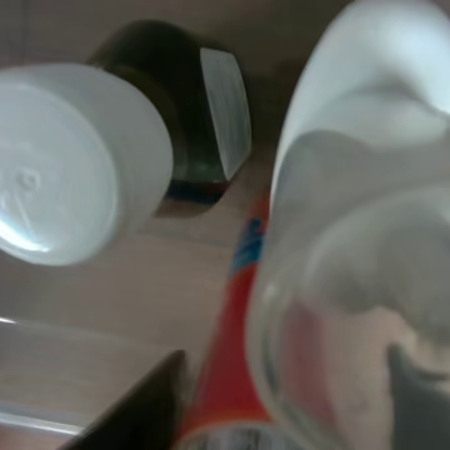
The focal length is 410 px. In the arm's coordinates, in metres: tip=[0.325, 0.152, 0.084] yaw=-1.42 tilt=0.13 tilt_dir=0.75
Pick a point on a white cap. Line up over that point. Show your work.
White cap: pixel (56, 145)
Where the gripper would land: (287, 233)
Error right in the picture: about -0.028 m
Error up in the picture: about 0.055 m
Picture right, in the arm's axes = (cos(yaw), sin(yaw)) = (cos(-1.42), sin(-1.42)) = (0.150, -0.989)
Picture up, in the arm's axes = (-sin(yaw), cos(yaw)) = (0.989, 0.150)
Move = error right * picture right + error up * picture up = -0.028 * (0.150, -0.989) + 0.055 * (0.989, 0.150) = (0.050, 0.036) m
Target = tip + move = (0.325, 0.152) + (0.050, 0.036) = (0.375, 0.188) m
Length of the move = sqrt(0.050^2 + 0.036^2) = 0.062 m
Lined up before the move (within 0.02 m)? 0.062 >= 0.02, so no
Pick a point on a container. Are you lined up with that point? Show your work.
Container: pixel (18, 344)
Where the gripper would land: (287, 233)
Error right in the picture: about -0.146 m
Error up in the picture: about -0.070 m
Picture right, in the arm's axes = (cos(yaw), sin(yaw)) = (cos(-1.42), sin(-1.42)) = (0.150, -0.989)
Picture up, in the arm's axes = (-sin(yaw), cos(yaw)) = (0.989, 0.150)
Move = error right * picture right + error up * picture up = -0.146 * (0.150, -0.989) + (-0.070) * (0.989, 0.150) = (-0.091, 0.134) m
Target = tip + move = (0.325, 0.152) + (-0.091, 0.134) = (0.234, 0.286) m
Length of the move = sqrt((-0.091)^2 + 0.134^2) = 0.162 m
Lined up (within 0.02 m)? 0.162 >= 0.02, so no
